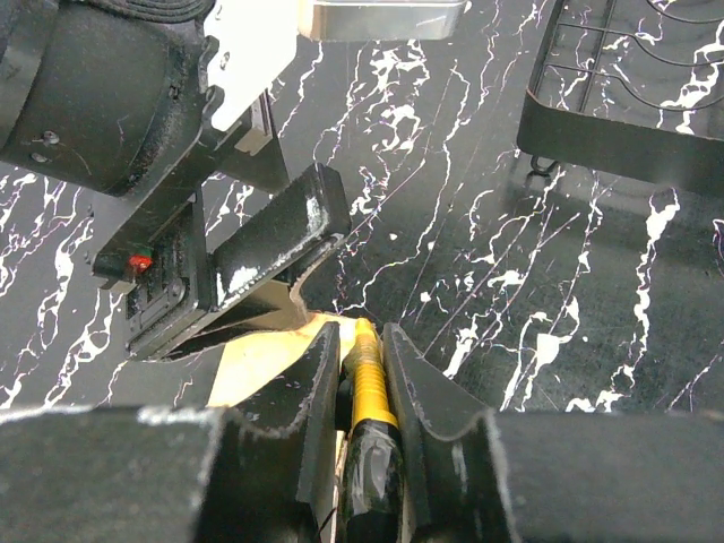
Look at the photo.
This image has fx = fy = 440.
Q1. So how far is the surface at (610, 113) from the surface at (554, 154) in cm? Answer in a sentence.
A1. Measured in 3D, the distance from the surface at (610, 113) to the surface at (554, 154) is 7.4 centimeters.

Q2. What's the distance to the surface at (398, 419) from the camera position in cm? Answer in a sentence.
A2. From the lens, the surface at (398, 419) is about 7.2 centimeters away.

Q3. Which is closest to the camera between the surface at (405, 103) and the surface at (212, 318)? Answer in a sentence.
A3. From the camera's viewpoint, the closer of the surface at (405, 103) and the surface at (212, 318) is the surface at (212, 318).

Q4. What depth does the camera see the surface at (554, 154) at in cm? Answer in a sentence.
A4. The distance from the camera to the surface at (554, 154) comes out to 27.5 centimeters.

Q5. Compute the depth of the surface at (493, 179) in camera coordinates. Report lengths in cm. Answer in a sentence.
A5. Relative to the camera, the surface at (493, 179) sits at a depth of 30.9 centimeters.

